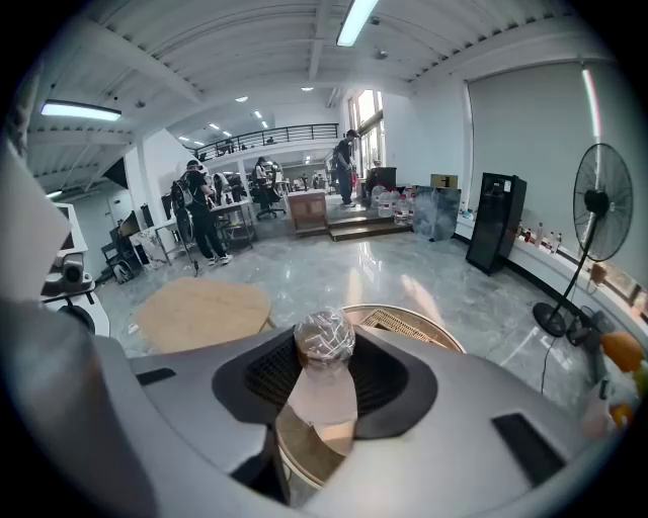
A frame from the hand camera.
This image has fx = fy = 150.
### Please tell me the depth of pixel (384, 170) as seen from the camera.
About 3.00m

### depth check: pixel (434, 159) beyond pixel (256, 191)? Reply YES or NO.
NO

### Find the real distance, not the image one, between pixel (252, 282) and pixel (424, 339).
About 1.72m

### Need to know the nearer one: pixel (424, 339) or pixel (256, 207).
Pixel (424, 339)

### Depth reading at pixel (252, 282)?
About 1.65m

